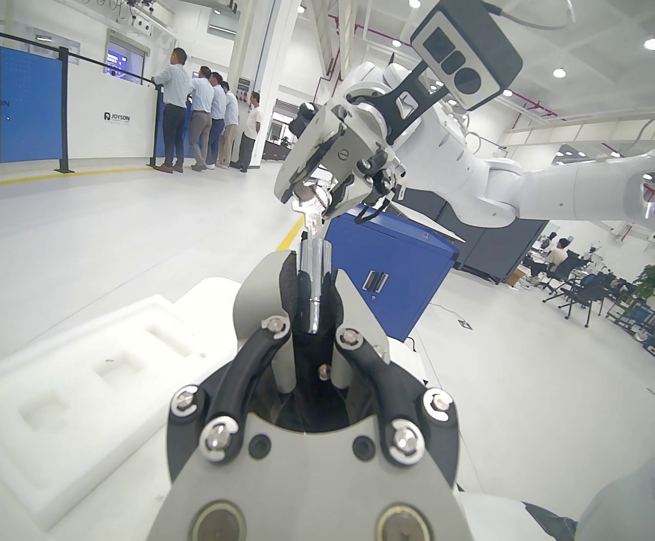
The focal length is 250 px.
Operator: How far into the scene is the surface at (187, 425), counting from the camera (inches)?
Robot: 2.5 inches
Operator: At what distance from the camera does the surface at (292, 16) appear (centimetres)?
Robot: 440.3 centimetres
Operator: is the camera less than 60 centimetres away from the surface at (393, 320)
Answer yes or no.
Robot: no
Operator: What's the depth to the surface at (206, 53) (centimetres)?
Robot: 511.9 centimetres
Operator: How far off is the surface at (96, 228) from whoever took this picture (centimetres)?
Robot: 176.1 centimetres
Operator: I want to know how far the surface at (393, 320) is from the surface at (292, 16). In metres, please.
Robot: 6.133 metres
